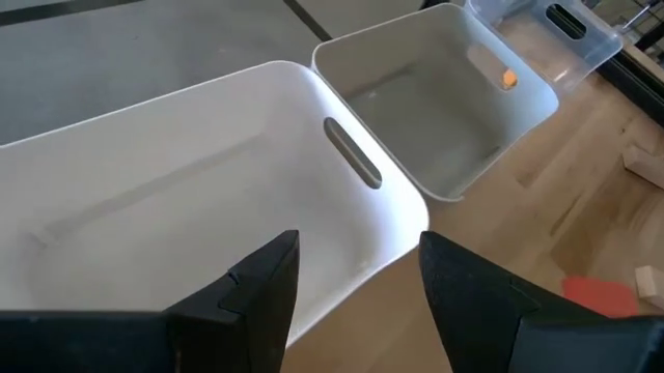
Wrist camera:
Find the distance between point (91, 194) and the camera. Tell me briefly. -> The camera sees point (91, 194) at a depth of 7.5 inches.
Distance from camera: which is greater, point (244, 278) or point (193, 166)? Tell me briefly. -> Of point (244, 278) and point (193, 166), the one sitting further away is point (193, 166).
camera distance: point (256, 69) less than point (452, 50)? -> Yes.
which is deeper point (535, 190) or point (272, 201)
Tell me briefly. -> Of the two, point (535, 190) and point (272, 201), the farther is point (535, 190).
